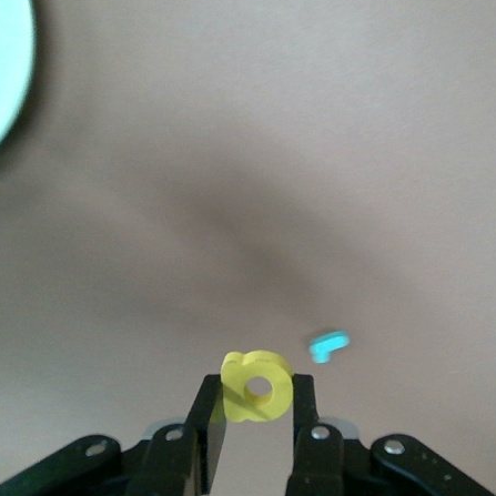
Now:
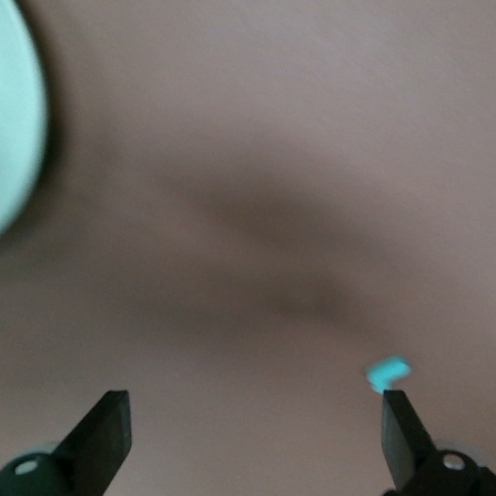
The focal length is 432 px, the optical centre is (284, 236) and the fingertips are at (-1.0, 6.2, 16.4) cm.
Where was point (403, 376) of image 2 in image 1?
[341, 348]
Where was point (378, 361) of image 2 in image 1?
[323, 334]
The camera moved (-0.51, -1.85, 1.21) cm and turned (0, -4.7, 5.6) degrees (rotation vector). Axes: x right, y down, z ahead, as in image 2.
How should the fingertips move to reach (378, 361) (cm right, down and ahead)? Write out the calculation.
In image 1: (323, 334)
Lens distortion: small
With the camera's turn undone = (323, 334) rotated by (0, 4.7, -5.6) degrees = (369, 329)
Parallax in y = 329 - 361 = -32 px
Pixels from centre = 329 - 236 = 93 px
Depth = (focal length · move down - pixels from centre · move ahead) / parallax = (432 · (-1.85) - 93 · 1.21) / (-32) = (-799.2 - 112.53) / (-32) = -911.73 / (-32) = 28.5 cm
Right of the camera = (x - centre x) · depth / focal length = (378 - 284) · 28.5 / 432 = 6.2 cm
Down from the camera = (y - centre y) · depth / focal length = (361 - 236) · 28.5 / 432 = 8.2 cm
From the fingertips = (right, down, depth) - fingertips = (6.2, 8.2, 28.5) - (-1.0, 6.2, 16.4) = (7.2, 2.0, 12.1) cm
Between the fingers? no
